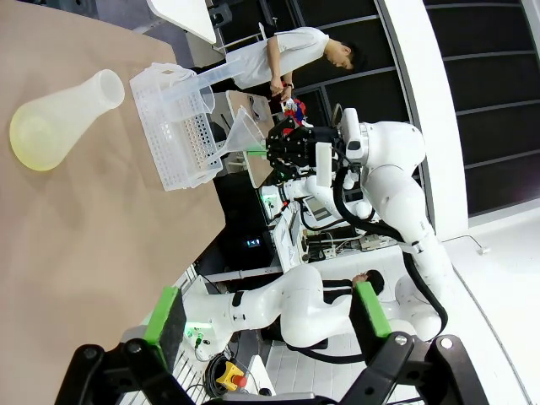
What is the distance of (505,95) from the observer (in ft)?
11.466

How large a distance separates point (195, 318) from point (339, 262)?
3879 millimetres

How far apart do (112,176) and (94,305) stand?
22.8cm

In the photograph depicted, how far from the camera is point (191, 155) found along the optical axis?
80.5 cm

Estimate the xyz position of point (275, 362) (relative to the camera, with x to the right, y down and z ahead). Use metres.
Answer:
(0.069, 1.701, 3.101)

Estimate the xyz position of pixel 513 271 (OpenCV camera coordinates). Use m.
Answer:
(3.177, 0.813, 3.010)

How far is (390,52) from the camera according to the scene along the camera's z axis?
146.49 inches

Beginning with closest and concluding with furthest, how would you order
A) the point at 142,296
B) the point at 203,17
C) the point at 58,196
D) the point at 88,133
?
the point at 58,196 → the point at 88,133 → the point at 142,296 → the point at 203,17

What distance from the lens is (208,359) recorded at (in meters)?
0.823

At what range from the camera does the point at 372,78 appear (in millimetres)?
3885

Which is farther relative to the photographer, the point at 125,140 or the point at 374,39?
the point at 374,39

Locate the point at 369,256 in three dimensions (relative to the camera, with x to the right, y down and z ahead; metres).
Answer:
(1.504, 0.719, 4.365)

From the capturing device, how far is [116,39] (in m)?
0.545

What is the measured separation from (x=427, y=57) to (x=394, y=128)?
403.6 centimetres

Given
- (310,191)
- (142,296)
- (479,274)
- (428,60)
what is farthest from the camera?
(428,60)

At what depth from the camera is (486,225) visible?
13.106 ft

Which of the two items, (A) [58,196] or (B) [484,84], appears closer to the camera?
(A) [58,196]

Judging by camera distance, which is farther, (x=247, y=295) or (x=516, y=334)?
(x=516, y=334)

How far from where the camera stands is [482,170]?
3961 millimetres

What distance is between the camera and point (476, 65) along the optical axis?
345.7 centimetres

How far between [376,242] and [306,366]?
7.552ft

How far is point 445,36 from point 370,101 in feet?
5.239

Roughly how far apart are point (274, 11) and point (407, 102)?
2305 millimetres
